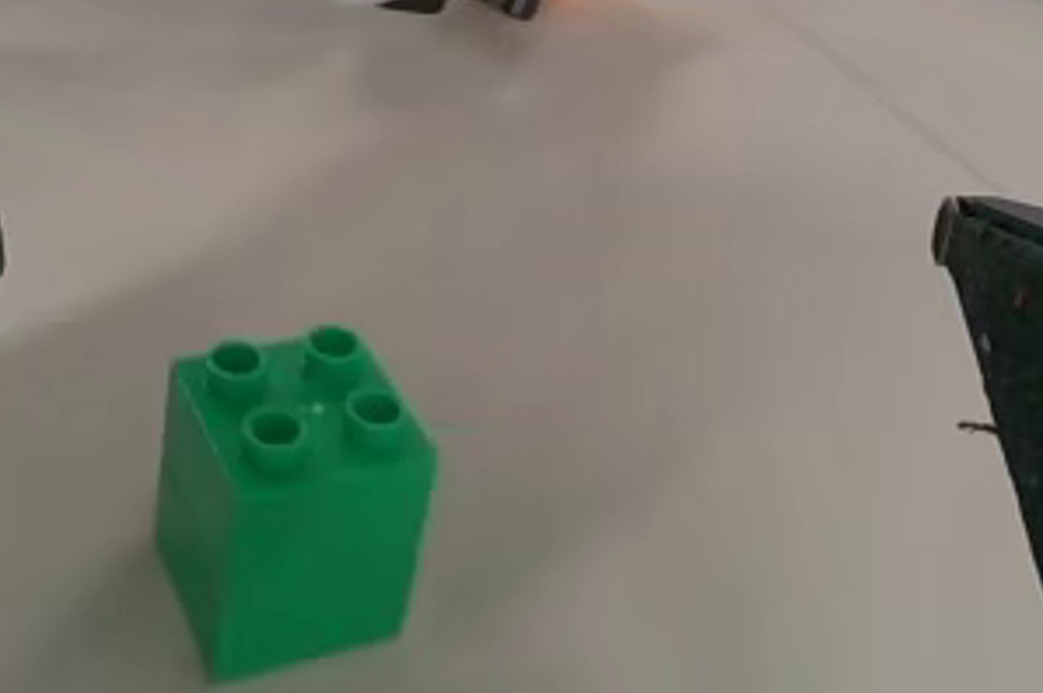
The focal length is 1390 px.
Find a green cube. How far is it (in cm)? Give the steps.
Position in the image: (302, 467)
Endpoints: (256, 344), (335, 649)
Span in the image = sqrt((335 - 256)^2 + (649 - 344)^2) = 315 px
Real span ≈ 4.9 cm
Depth = focal length * real span / span in the image = 1390 * 4.9 / 315 = 21.6 cm
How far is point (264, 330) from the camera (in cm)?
28.4
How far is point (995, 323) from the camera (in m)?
0.10
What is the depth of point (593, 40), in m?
0.44
